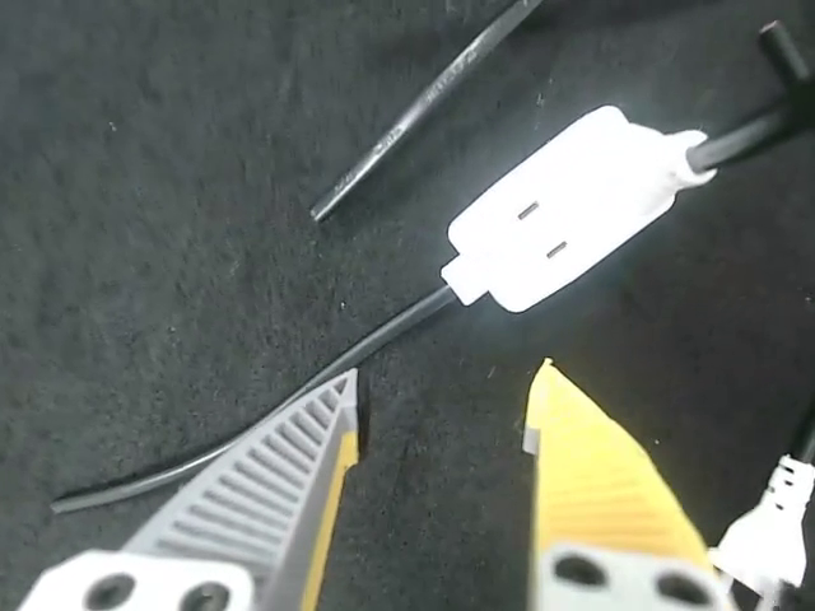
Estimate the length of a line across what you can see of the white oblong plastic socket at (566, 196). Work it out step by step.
True size ≈ 3.0 cm
Opposite edges: (534, 153), (609, 254)
Size in the image = √((609 − 534)² + (254 − 153)²) = 126 px
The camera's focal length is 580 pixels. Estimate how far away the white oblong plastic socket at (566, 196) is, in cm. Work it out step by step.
Distance = focal length × true size / size in the image = 580 × 3.0 / 126 = 13.8 cm
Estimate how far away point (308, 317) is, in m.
0.159
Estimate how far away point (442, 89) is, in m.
0.146
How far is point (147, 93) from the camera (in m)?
0.148
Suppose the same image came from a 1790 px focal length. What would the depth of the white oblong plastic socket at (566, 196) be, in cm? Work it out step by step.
Distance = focal length × true size / size in the image = 1790 × 3.0 / 126 = 42.6 cm
